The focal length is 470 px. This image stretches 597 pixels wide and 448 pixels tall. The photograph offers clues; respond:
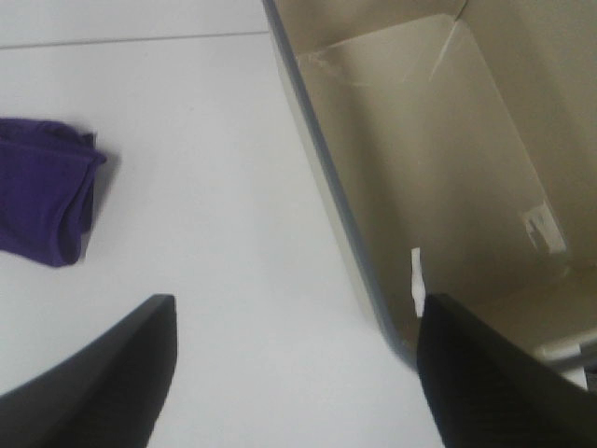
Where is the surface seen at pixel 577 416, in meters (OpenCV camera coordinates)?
(0.040, 0.030, 0.068)

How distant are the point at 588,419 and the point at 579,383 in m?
0.452

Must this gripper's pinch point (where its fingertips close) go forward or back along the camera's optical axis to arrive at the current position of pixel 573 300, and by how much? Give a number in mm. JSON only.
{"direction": "forward", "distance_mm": 257}

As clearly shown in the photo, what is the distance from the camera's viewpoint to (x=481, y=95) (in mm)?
493

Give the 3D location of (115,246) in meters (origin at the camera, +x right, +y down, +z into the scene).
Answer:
(-0.183, 0.039, 0.469)

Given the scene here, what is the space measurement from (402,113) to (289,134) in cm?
12.0

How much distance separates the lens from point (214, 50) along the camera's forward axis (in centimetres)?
50.9

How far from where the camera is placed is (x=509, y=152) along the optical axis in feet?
1.579

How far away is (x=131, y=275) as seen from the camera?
0.463 m

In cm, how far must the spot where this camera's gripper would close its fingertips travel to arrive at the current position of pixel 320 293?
34.1

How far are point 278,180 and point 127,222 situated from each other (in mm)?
158

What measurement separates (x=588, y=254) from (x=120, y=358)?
46.8cm

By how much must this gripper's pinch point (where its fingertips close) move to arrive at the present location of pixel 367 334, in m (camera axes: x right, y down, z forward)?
(0.066, 0.090, 0.329)

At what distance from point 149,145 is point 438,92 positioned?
308 millimetres

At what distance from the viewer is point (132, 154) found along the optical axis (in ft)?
1.597

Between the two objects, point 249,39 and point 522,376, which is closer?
point 522,376

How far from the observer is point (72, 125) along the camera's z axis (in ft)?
1.618

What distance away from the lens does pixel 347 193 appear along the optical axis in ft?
1.554

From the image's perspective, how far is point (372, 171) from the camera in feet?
1.568

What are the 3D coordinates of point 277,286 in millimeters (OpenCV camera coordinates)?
(-21, 77, 458)

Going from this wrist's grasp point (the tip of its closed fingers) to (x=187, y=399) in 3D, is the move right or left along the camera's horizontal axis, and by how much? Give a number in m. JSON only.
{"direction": "left", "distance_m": 0.105}

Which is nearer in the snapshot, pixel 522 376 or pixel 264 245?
pixel 522 376

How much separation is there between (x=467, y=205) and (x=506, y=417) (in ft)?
1.369

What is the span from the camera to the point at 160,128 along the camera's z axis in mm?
492
